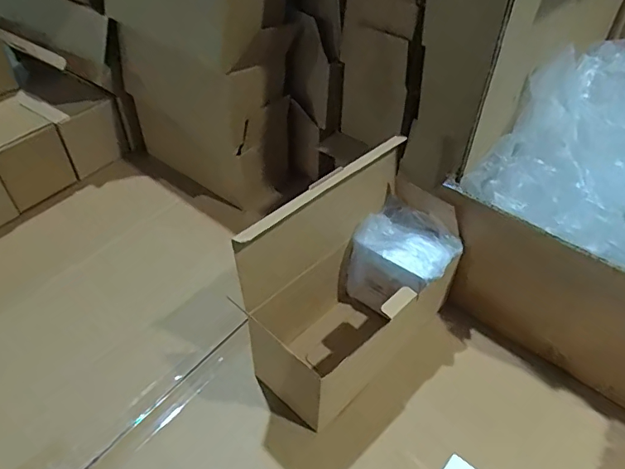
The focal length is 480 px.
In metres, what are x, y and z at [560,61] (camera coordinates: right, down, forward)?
(0.226, -0.158, 0.442)

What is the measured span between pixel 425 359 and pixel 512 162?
0.698 feet

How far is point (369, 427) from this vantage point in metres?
0.451

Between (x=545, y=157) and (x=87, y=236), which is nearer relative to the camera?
(x=545, y=157)

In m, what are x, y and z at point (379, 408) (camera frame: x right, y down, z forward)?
(0.064, 0.167, 0.464)

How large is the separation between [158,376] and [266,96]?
0.332m

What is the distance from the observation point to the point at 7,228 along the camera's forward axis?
2.051 ft

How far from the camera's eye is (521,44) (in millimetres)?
402

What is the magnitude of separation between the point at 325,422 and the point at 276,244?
17.4cm

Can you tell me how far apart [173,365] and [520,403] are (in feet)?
1.141

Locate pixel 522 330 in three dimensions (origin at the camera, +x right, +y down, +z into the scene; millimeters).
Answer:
(216, 98, 498)

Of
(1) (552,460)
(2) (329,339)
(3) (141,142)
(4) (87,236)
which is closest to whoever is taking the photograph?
(1) (552,460)

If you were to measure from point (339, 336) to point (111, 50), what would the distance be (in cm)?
47.6

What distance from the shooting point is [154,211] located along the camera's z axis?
658 mm

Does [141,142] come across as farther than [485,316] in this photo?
Yes

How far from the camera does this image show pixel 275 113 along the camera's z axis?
23.63 inches

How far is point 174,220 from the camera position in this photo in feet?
2.177

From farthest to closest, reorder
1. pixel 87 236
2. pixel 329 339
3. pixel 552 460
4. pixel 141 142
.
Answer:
pixel 141 142 > pixel 87 236 > pixel 329 339 > pixel 552 460

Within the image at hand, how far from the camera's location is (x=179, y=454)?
1.404 ft

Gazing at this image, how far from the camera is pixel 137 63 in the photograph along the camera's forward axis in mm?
681

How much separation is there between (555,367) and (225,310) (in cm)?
35.1

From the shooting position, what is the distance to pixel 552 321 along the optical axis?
18.44 inches
